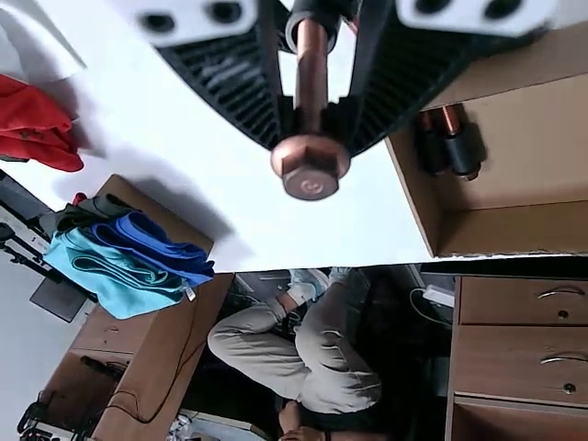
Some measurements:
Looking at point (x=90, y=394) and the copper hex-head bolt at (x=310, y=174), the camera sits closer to the copper hex-head bolt at (x=310, y=174).
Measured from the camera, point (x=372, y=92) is 3.8 inches away.
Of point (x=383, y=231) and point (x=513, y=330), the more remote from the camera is point (x=513, y=330).
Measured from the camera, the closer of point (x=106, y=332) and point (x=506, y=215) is point (x=506, y=215).
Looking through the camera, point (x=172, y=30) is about 3.1 inches away.
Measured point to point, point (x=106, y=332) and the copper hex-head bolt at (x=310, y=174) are 81.2 inches apart.
